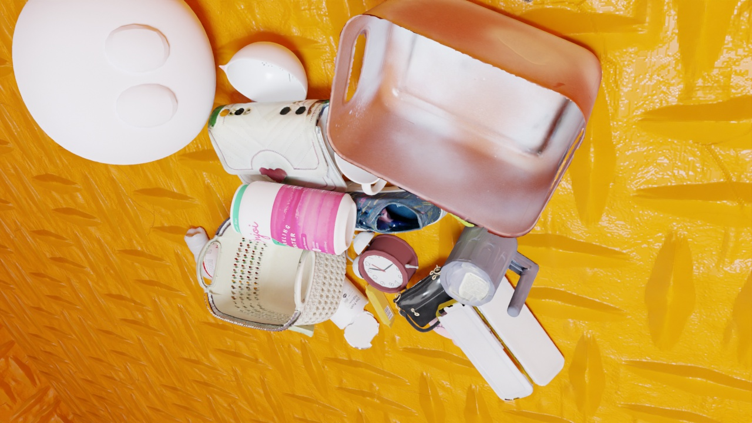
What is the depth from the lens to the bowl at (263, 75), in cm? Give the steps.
Opposite edges: (219, 67), (303, 67)
True size parallel to the image plane ≈ 11.9 cm
Size in pixels = 303 − 219 = 84 px
Focal length ≈ 540 px
Distance = focal length × true size ÷ size in pixels = 540 × 11.9 ÷ 84 = 76.5 cm
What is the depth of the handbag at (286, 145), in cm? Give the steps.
Opposite edges: (213, 110), (345, 190)
True size parallel to the image plane ≈ 22.8 cm
Size in pixels = √((345 − 213)² + (190 − 110)²) = 154 px
Distance = focal length × true size ÷ size in pixels = 540 × 22.8 ÷ 154 = 79.9 cm
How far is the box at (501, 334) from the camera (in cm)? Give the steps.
Opposite edges: (459, 303), (526, 396)
True size parallel to the image plane ≈ 17.9 cm
Size in pixels = √((526 − 459)² + (396 − 303)²) = 115 px
Distance = focal length × true size ÷ size in pixels = 540 × 17.9 ÷ 115 = 84.1 cm
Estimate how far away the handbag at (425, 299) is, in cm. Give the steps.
Opposite edges: (393, 301), (441, 268)
True size parallel to the image plane ≈ 9.2 cm
Size in pixels = √((441 − 393)² + (301 − 268)²) = 58 px
Distance = focal length × true size ÷ size in pixels = 540 × 9.2 ÷ 58 = 85.7 cm
